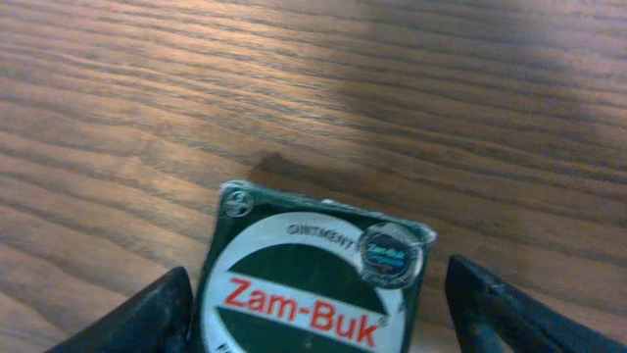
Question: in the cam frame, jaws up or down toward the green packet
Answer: Up

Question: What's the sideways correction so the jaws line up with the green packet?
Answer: Right by 0.2 centimetres

